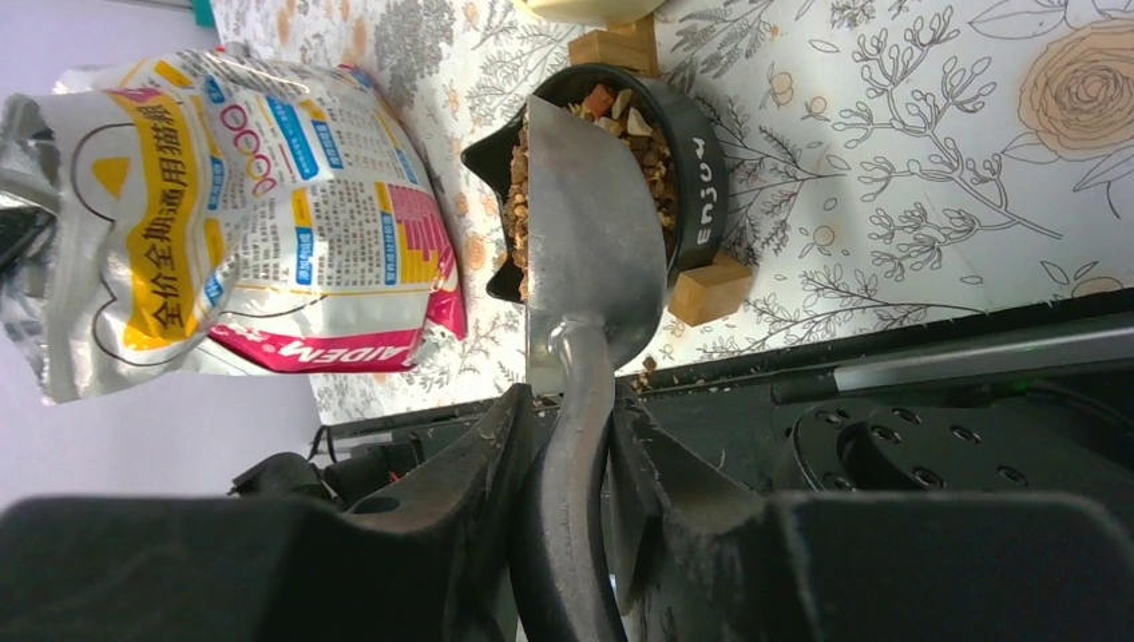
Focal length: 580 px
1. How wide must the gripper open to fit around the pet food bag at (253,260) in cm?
~22.9 centimeters.
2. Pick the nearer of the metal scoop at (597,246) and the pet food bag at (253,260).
The metal scoop.
